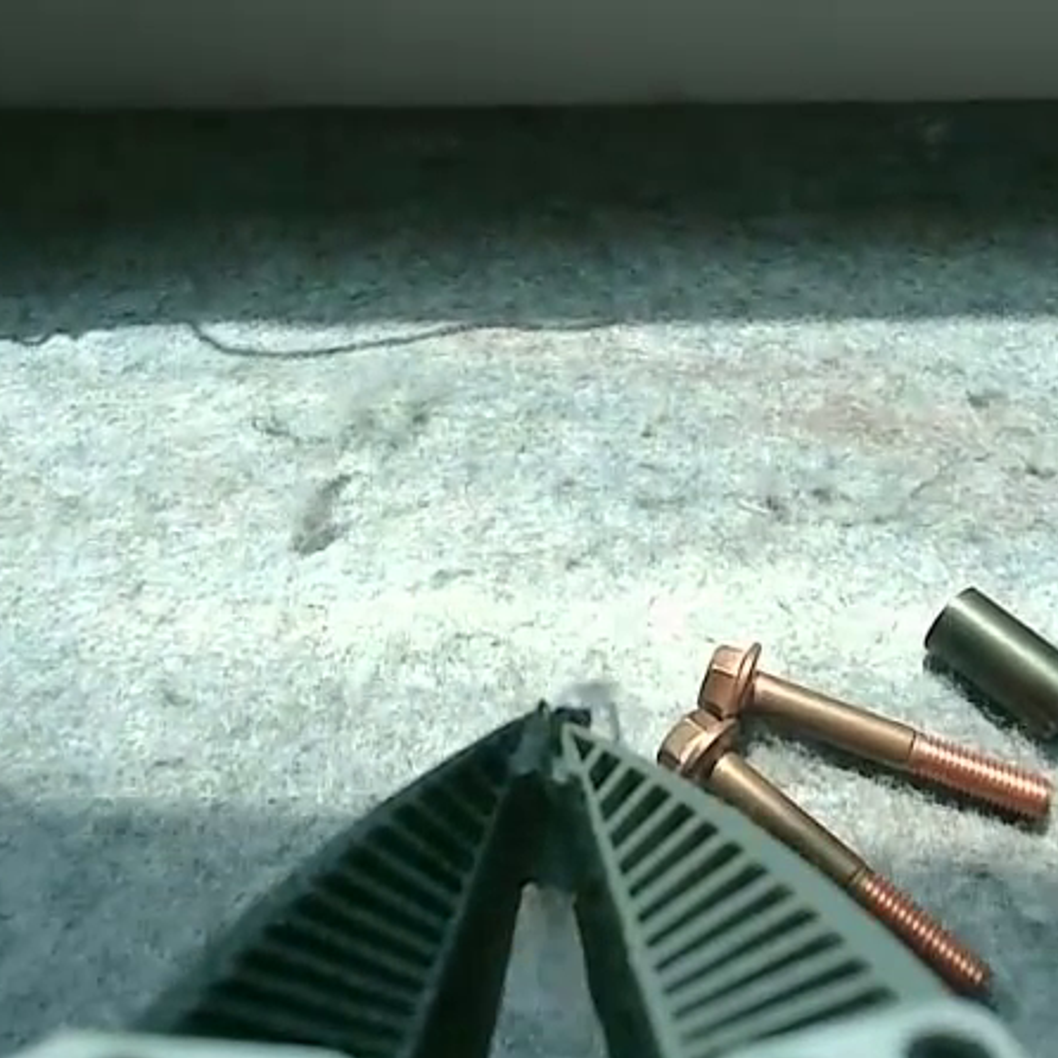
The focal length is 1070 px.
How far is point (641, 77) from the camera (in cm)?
41.2
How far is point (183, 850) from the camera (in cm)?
21.9
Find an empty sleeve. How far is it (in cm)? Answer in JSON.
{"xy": [1016, 663], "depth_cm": 23.0}
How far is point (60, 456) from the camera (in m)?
0.294
